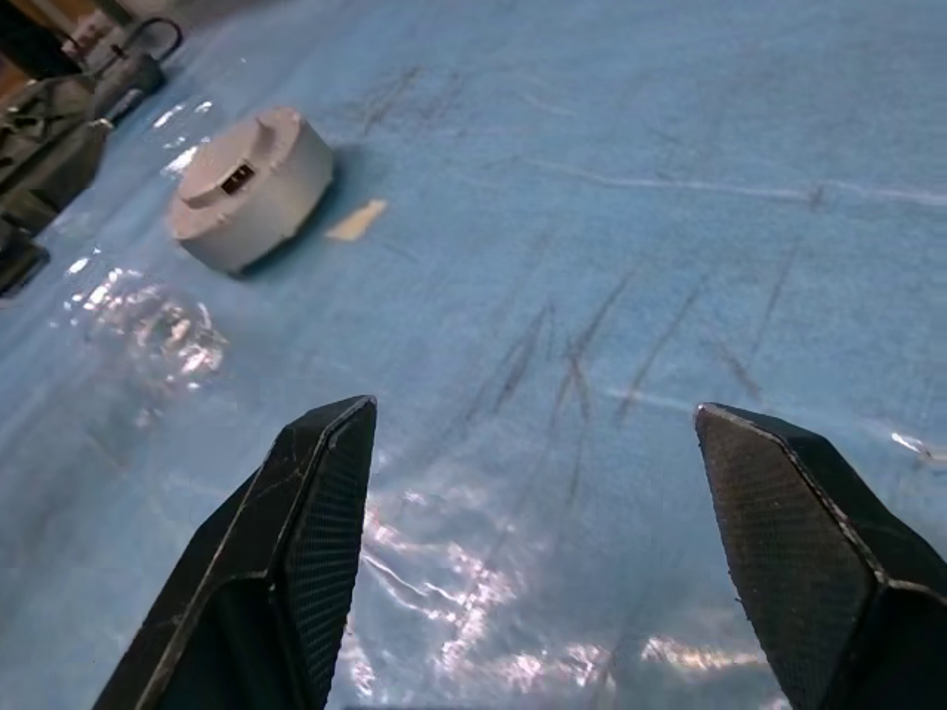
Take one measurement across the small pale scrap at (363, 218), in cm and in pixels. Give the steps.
Real span ≈ 2.9 cm
Opposite edges: (336, 238), (387, 203)
Span in pixels = √((387 - 336)² + (238 - 203)²) = 62 px
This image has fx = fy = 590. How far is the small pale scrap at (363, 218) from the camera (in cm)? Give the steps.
Depth = focal length × real span / span in pixels = 590 × 2.9 / 62 = 27.6 cm
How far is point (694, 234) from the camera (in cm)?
17.1
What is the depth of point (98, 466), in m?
0.270
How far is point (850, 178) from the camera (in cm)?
15.6
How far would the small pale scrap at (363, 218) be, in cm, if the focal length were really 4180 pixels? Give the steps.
Depth = focal length × real span / span in pixels = 4180 × 2.9 / 62 = 195.5 cm
